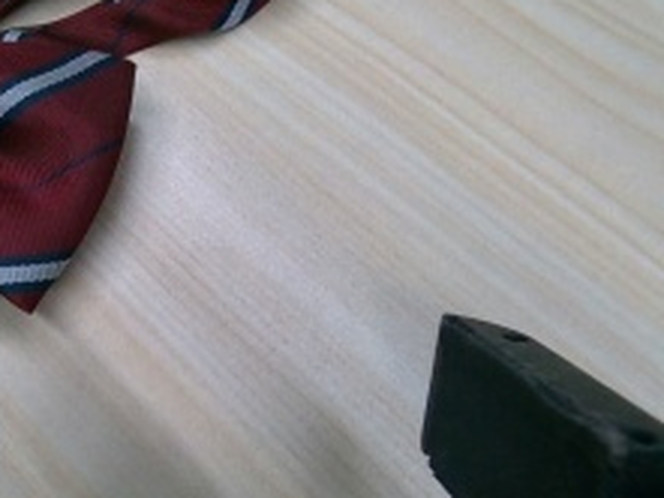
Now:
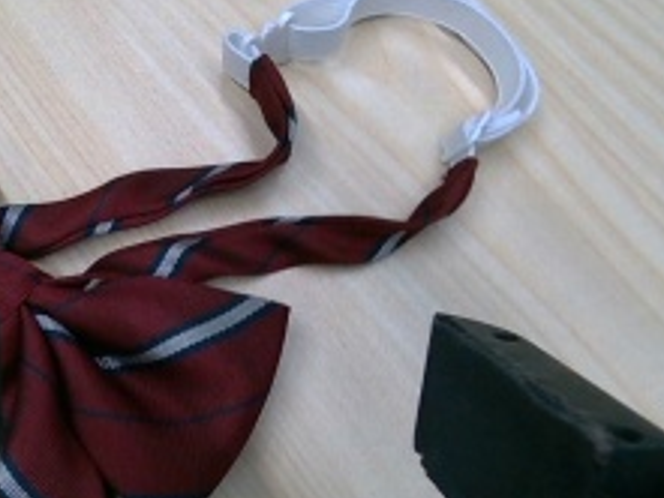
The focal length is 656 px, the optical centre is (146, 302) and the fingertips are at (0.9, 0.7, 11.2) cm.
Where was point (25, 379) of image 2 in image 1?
out of view
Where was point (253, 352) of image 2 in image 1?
[98, 101]
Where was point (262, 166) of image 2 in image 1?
out of view
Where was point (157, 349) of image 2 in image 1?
out of view
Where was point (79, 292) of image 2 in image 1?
out of view
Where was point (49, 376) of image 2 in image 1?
out of view
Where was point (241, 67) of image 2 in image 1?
out of view
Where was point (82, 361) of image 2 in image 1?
out of view
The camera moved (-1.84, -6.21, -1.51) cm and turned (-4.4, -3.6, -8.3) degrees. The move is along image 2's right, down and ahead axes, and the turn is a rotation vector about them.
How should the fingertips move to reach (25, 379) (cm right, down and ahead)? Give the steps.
Match in image 1: out of view, so can't triangulate
Estimated depth: about 14.2 cm
Right of the camera = (x - centre x) * depth / focal length = (25 - 146) * 14.2 / 656 = -2.6 cm
Down from the camera = (y - centre y) * depth / focal length = (379 - 302) * 14.2 / 656 = 1.7 cm
Offset = (right, down, depth) - fingertips = (-2.6, 1.7, 14.2) - (0.9, 0.7, 11.2) = (-3.5, 1.0, 3.0) cm
Between the fingers? no
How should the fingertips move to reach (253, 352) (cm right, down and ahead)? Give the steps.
Match in image 1: (98, 101)
Lens distortion: small
Corrected for the turn = (98, 101) rotated by (4.4, 3.6, 8.3) degrees = (172, 43)
Shift in y = 43 - 352 = -309 px
Pixels from centre = 43 - 302 = -259 px
Depth = (focal length * move down - pixels from centre * move ahead) / shift = (656 * (-6.21) - (-259) * (-1.51)) / (-309) = (-4073.76 - 391.09) / (-309) = -4464.85 / (-309) = 14.4 cm
Right of the camera = (x - centre x) * depth / focal length = (253 - 146) * 14.4 / 656 = 2.3 cm
Down from the camera = (y - centre y) * depth / focal length = (352 - 302) * 14.4 / 656 = 1.1 cm
Offset = (right, down, depth) - fingertips = (2.3, 1.1, 14.4) - (0.9, 0.7, 11.2) = (1.4, 0.4, 3.2) cm
Between the fingers? no
